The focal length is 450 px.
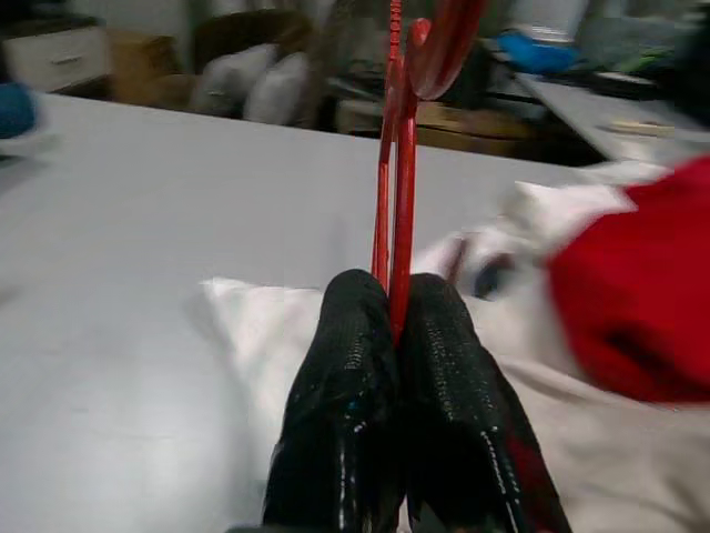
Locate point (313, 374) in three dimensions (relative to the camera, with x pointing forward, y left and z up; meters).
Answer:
(0.063, 0.006, -0.016)

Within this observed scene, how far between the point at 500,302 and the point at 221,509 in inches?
6.64

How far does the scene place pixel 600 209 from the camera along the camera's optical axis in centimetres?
28.8

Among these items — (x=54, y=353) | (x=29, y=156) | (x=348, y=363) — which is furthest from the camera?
(x=29, y=156)

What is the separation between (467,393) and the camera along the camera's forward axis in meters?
0.06

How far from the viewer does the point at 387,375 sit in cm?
6.4

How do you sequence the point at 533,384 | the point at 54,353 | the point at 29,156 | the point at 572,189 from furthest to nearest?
1. the point at 29,156
2. the point at 572,189
3. the point at 54,353
4. the point at 533,384

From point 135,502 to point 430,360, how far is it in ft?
0.64

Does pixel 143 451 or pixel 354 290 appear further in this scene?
pixel 143 451

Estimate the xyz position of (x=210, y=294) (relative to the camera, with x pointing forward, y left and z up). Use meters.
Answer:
(0.315, 0.099, -0.025)

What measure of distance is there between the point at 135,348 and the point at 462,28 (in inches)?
10.66

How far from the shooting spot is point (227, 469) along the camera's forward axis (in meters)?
0.22

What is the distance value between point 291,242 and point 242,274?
6.2 cm

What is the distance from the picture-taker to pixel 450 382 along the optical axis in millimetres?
62

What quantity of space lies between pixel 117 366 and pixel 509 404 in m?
0.26

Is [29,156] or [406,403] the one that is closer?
[406,403]

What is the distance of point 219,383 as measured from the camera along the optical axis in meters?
0.26

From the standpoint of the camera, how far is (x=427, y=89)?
0.08 metres

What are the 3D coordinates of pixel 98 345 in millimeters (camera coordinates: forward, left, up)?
(271, 153, -52)

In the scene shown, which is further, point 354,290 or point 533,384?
point 533,384

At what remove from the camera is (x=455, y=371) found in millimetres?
64

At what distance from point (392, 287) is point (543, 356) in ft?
0.45

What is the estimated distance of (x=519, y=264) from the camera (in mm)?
301
